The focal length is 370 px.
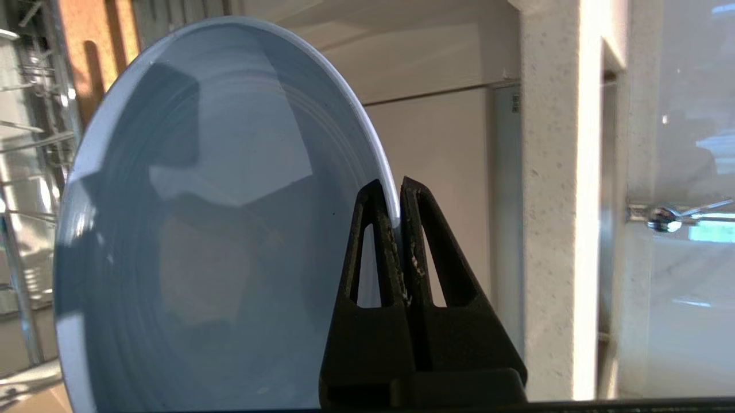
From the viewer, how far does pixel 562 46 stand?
254 millimetres

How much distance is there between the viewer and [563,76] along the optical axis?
257 mm

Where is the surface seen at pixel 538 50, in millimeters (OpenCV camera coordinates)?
(120, -113, 264)

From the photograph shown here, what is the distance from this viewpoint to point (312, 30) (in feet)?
1.244

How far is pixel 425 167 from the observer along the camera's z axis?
357 millimetres

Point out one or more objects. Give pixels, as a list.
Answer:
- plate [217, 218]

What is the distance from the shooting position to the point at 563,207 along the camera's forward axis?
0.271 meters

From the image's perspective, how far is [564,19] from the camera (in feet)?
0.821

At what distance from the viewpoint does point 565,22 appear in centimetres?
25.0

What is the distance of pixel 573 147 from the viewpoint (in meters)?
0.261

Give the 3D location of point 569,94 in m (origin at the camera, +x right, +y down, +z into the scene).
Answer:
(0.138, -0.079, 0.256)
